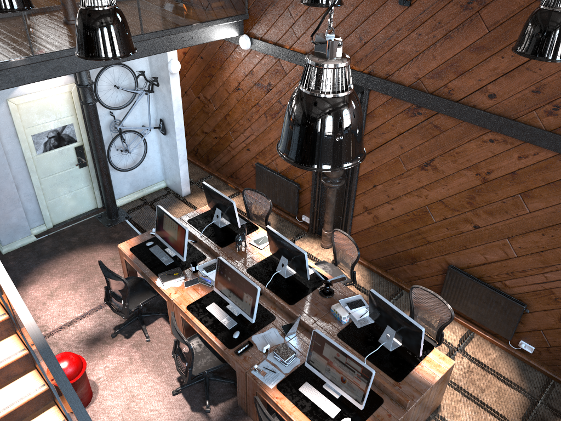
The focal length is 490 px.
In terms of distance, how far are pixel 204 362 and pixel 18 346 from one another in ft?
6.36

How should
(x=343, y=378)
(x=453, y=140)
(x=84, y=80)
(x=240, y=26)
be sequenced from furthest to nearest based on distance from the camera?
(x=240, y=26), (x=84, y=80), (x=453, y=140), (x=343, y=378)

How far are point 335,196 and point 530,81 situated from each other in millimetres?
3166

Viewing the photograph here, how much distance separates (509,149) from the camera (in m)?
5.20

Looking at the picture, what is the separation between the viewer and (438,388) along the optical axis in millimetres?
5105

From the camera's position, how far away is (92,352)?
19.7 feet

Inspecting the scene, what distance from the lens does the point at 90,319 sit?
6.44 metres

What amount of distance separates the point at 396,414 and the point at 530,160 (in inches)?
115

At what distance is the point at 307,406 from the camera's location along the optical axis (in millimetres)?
4650

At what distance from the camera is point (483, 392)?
569cm

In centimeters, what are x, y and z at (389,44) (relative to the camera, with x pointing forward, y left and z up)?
(573, -129, 196)

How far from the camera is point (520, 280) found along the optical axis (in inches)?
225

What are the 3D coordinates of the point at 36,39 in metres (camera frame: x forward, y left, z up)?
(5.30, 2.66, 1.87)

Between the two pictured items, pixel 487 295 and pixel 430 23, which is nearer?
pixel 430 23

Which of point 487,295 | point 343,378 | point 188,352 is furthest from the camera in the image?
point 487,295

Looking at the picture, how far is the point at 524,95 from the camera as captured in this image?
4.87 meters

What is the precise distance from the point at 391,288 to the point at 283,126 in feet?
17.1

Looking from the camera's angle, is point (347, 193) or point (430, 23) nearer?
point (430, 23)

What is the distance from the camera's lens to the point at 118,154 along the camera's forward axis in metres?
7.98

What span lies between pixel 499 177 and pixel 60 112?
20.4 ft

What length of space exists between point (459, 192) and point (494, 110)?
3.59ft

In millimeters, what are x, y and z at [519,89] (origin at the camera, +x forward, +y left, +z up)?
(4882, -2398, 1219)
